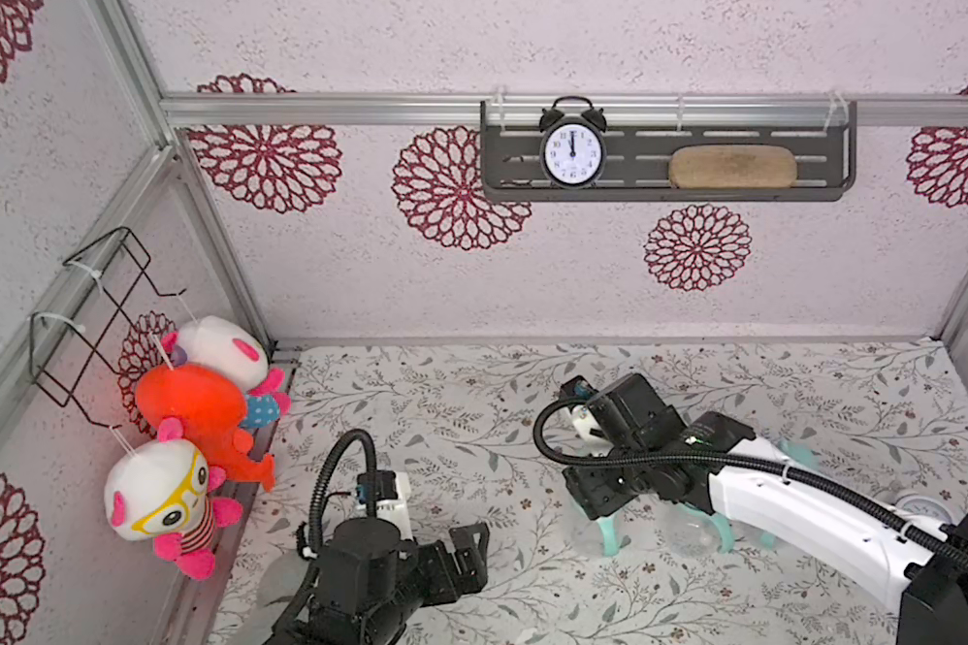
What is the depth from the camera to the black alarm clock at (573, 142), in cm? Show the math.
Opposite edges: (573, 94), (573, 189)
Physical size ≈ 12.6 cm
Size in the image = 189 − 94 = 95 px
Focal length ≈ 720 px
Depth = focal length × physical size ÷ size in the image = 720 × 12.6 ÷ 95 = 95.5 cm
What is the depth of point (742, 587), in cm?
95.5
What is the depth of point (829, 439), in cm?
111.4
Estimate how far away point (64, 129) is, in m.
0.79
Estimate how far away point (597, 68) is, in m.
0.92
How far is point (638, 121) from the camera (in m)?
0.94
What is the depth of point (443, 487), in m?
1.05
